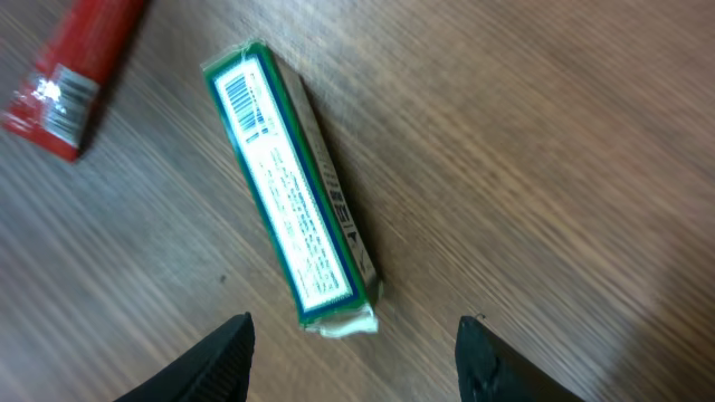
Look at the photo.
In the actual world, point (x=610, y=369) is how far from point (x=372, y=91)?
=> 13.7 centimeters
From where this photo was taken, how far away is point (x=190, y=338)?
=> 16.5 centimeters
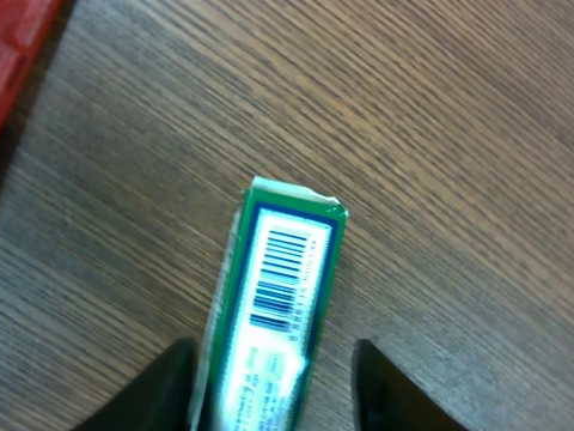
In the actual world, point (x=47, y=40) is how far from point (x=414, y=344)?
=> 15.2 centimeters
From where this photo was taken, how far away is point (x=8, y=126)?
=> 11.2 centimeters
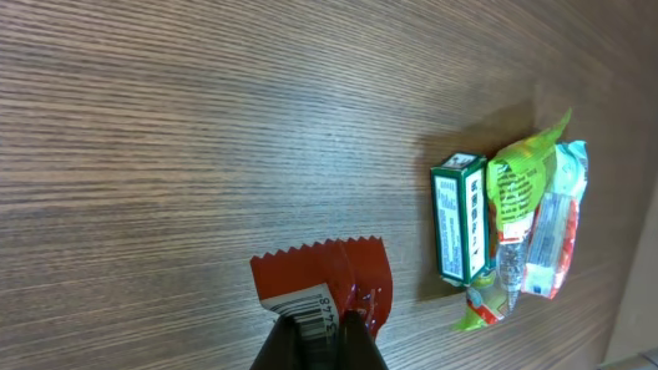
In the actual world, point (x=1, y=305) is how far from point (x=386, y=19)?
=> 23.1 centimeters
From where this photo was taken, how far away is point (x=386, y=19)?
=> 23.8 centimeters
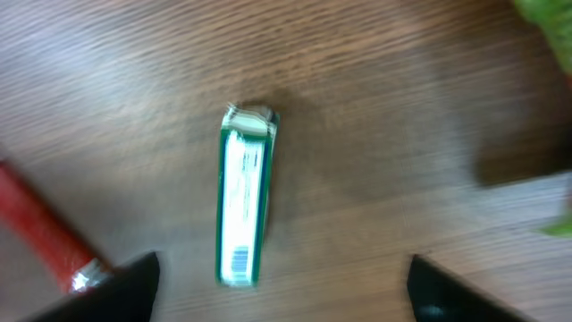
In the actual world, point (x=254, y=88) is how far from point (x=537, y=29)?
=> 14.3 centimeters
From where this photo was taken, how far away is point (x=353, y=251)?
=> 19.4 centimeters
